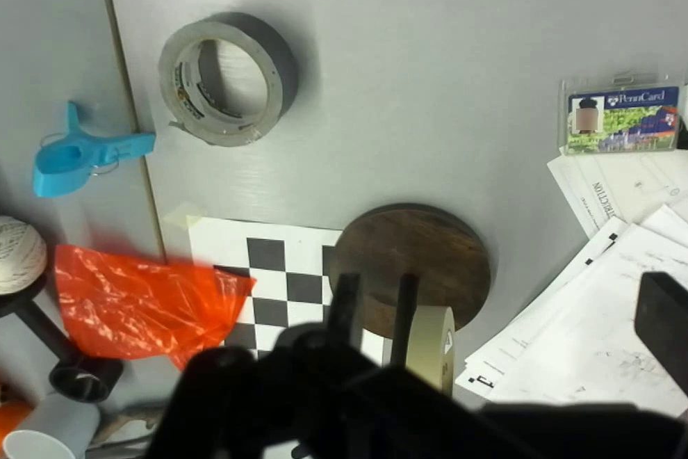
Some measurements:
Question: The blue clamp doesn't move. Which way, right or left, does the grey tape roll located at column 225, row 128 need to travel in the image to reach it?
Answer: left

Question: Is the grey tape roll more than 5 cm in width?
Answer: yes

Question: Is the 2 cm finger gap too small to fit the card?
Answer: yes

Question: If the blue clamp located at column 80, row 152 had to go to where the card located at column 620, row 121 is, what would the move be in the camera's left/right, up/down and forward/back directions? Measure in cm. Use signs: + is right and up and forward.
Answer: [46.4, 2.6, -0.7]

Question: Moving the card toward the red bag located at column 144, row 309: is that a move to the left or to the right in this view?
Answer: left

